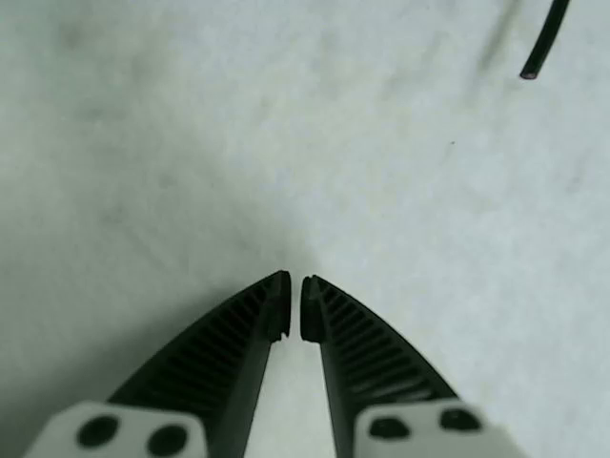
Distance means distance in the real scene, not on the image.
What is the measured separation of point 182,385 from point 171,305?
5.3 cm

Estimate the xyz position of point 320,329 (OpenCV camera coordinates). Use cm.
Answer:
(0.5, 2.7, 10.8)

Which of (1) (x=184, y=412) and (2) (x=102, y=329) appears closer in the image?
(1) (x=184, y=412)

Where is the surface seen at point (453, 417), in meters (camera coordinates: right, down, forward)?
(0.027, 0.034, 0.076)

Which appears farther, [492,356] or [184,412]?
[492,356]

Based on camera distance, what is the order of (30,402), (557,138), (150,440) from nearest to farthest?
(150,440), (30,402), (557,138)

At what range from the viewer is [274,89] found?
145 millimetres

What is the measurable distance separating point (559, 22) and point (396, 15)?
5.2 centimetres

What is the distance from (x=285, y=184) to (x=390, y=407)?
0.083 m

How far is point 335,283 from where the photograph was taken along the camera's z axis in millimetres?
143

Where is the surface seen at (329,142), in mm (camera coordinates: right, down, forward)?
(10, -27, 146)

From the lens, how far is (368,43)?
15.0 cm

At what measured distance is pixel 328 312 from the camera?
0.360 feet

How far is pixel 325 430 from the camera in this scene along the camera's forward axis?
5.49 inches

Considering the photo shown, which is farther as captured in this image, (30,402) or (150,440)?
(30,402)

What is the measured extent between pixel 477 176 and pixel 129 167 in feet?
0.385

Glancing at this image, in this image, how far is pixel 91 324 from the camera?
0.134 metres

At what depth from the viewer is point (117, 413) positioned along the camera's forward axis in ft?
0.243

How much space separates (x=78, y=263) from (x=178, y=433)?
83 mm

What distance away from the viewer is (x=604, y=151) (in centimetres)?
15.8

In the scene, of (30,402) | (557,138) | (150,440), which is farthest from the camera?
(557,138)

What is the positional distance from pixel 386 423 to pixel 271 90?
0.108 metres

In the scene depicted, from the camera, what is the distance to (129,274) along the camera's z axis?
0.136 metres
